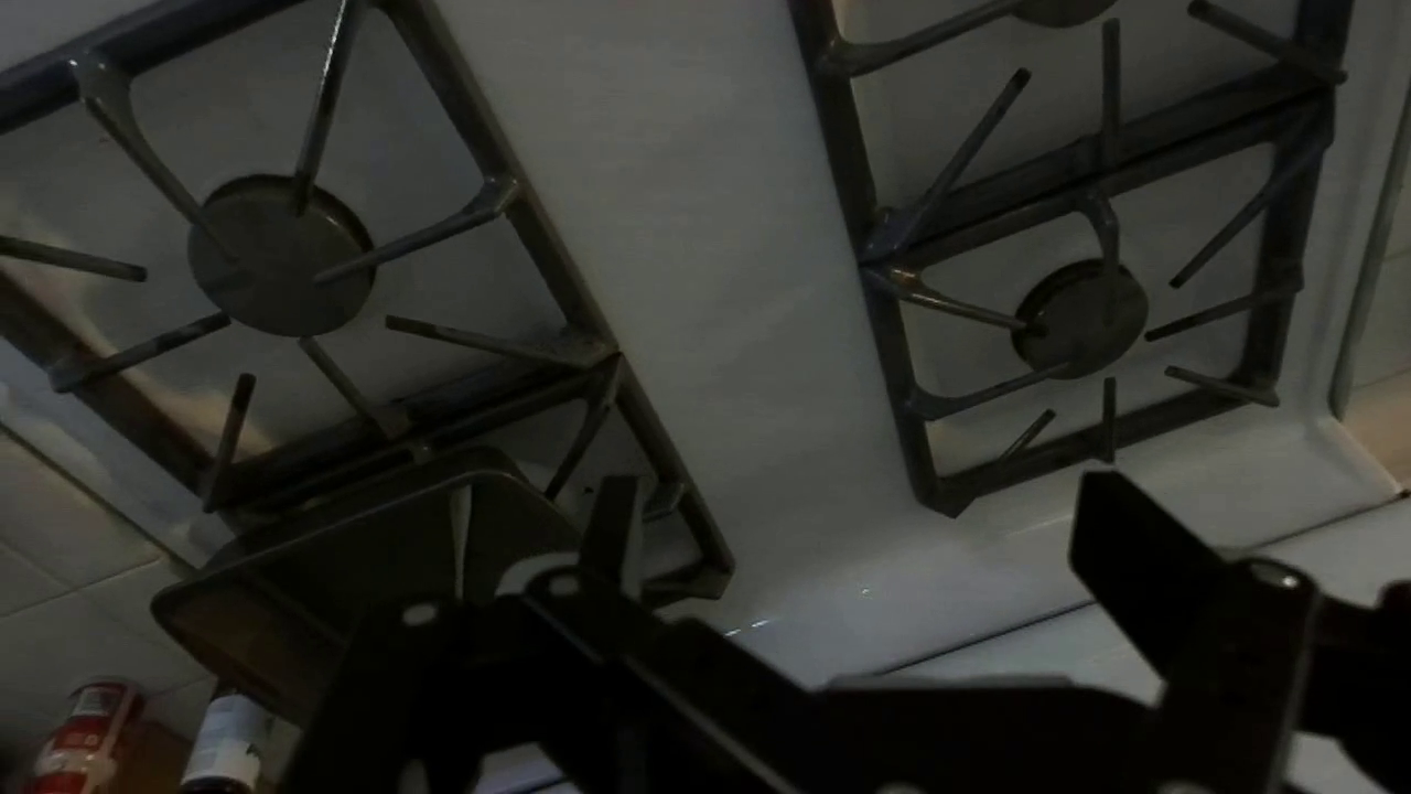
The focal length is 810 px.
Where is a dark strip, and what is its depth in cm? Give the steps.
Pixel: (75, 373)
Edges: (51, 382), (230, 322)
Size in pixels = sqrt((230 - 51)**2 + (382 - 322)**2) = 189 px
Actual size ~ 9.4 cm
Distance = focal length * actual size / size in pixels = 810 * 9.4 / 189 = 40.3 cm
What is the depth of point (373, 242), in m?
0.409
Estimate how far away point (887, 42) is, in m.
0.375
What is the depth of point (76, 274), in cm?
39.3
